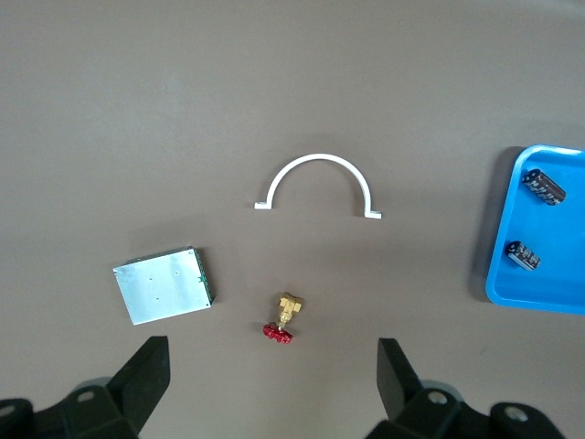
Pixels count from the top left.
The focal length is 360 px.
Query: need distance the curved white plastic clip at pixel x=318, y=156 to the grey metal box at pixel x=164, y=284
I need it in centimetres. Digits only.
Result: 30.7
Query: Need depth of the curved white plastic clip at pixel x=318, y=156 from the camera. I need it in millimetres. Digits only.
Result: 536
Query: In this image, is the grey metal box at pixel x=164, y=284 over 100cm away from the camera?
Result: no
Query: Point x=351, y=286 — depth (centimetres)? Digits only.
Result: 59.9
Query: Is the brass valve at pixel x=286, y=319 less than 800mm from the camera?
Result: yes
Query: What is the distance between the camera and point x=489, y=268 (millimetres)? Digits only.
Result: 573
